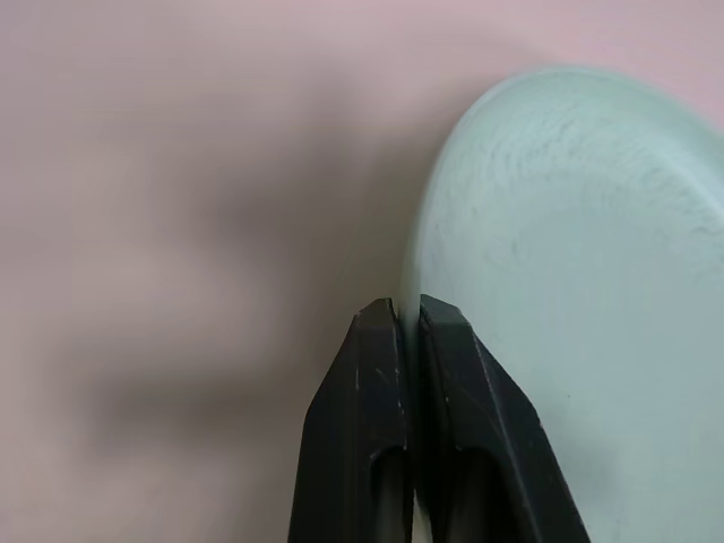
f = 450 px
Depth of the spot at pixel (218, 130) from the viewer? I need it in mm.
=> 135 millimeters
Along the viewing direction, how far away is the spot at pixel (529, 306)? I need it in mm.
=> 129 millimeters
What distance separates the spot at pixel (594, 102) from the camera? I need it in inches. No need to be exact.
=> 6 inches
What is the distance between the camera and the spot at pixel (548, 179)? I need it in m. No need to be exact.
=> 0.15 meters
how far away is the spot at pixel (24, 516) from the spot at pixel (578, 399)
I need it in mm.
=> 134 millimeters
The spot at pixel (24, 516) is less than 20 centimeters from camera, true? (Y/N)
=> Y
